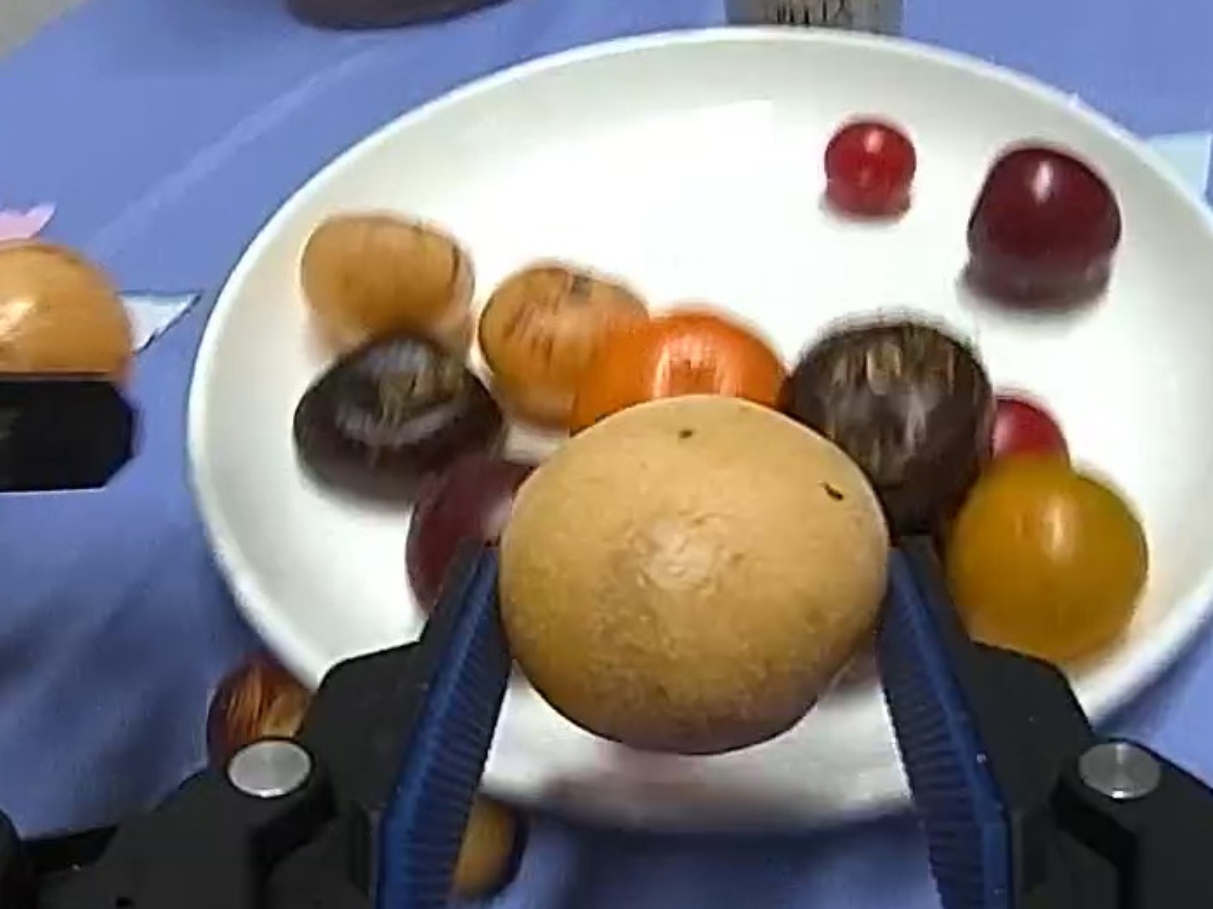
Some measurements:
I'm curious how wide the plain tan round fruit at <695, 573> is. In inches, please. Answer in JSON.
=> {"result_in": 1.6}
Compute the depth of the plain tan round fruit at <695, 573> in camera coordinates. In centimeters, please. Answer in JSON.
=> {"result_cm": 10.2}
